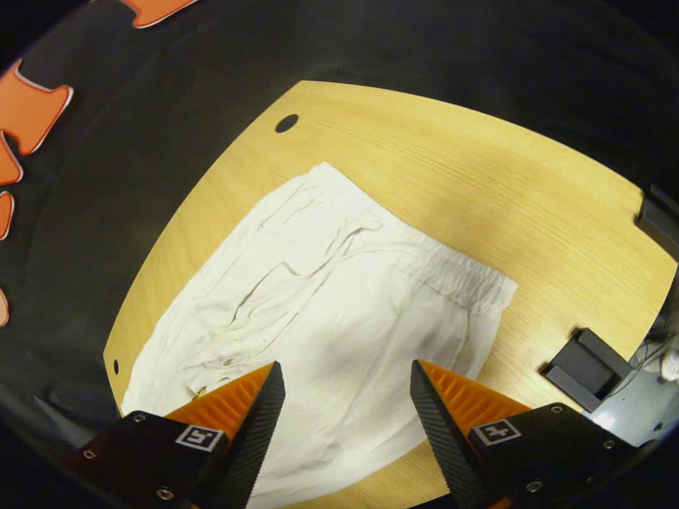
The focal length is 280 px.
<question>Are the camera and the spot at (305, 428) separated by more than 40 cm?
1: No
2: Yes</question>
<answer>1</answer>
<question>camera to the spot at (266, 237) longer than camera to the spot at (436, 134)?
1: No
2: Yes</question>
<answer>2</answer>
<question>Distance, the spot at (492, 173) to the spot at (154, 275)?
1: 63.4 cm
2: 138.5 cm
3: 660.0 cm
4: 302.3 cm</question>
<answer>1</answer>
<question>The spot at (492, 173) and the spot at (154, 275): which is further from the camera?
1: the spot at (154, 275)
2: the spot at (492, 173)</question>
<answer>1</answer>
